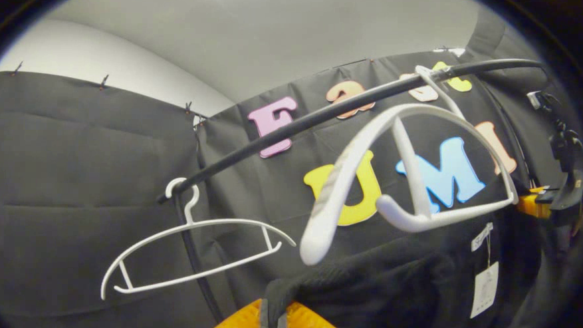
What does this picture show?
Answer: A wide-angle view shows two white clothes hangers on a black rail, with colourful letters on a dark fabric backdrop and a dark item with a tag below.
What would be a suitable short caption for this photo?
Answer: White hangers on a black rail in front of a dark curtain with colourful letters.
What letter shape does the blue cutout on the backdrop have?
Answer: The letter M
How far is the dark rail @ (349,105) from where the picture was taken (cm)? Answer in a sentence.
Answer: Seen from the camera, the dark rail @ (349,105) lies at a depth of 26.5 cm.
